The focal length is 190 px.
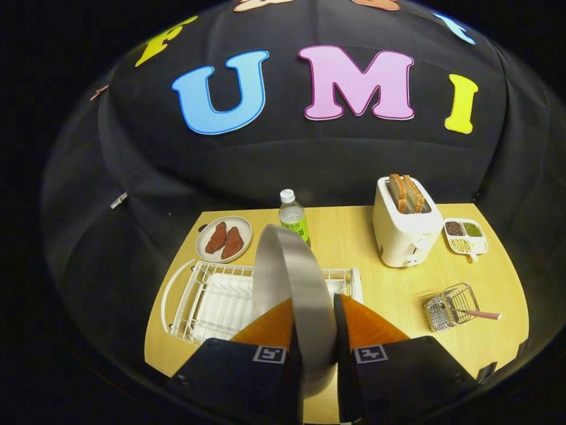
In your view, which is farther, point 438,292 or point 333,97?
point 333,97

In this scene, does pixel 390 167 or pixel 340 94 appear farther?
pixel 390 167

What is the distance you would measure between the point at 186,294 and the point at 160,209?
0.606 meters

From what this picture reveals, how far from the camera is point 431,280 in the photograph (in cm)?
33.7

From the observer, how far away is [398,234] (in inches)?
13.18

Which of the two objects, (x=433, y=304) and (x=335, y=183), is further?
(x=335, y=183)

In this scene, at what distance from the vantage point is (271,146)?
58.2 centimetres

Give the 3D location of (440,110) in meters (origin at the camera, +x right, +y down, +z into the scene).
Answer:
(0.495, -0.414, 0.393)

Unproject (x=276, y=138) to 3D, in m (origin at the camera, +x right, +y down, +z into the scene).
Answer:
(-0.030, -0.262, 0.561)

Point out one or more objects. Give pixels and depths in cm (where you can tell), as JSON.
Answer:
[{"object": "grey plate", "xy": [288, 277]}, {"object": "clear bottle", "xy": [292, 219]}, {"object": "wooden table", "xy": [388, 289], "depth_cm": 36.1}, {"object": "white dish rack", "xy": [200, 295], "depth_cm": 44.4}, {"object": "small wire basket", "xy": [450, 307]}, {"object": "spoon", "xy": [480, 314]}]

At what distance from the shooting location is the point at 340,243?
0.512 metres

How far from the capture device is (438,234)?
30.3cm

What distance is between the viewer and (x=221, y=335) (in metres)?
0.346

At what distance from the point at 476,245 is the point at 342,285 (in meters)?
0.435

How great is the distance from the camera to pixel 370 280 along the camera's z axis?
395 millimetres

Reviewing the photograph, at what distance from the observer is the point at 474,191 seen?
0.589 m

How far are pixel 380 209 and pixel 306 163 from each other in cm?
30.1

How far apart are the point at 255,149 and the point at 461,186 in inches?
34.97
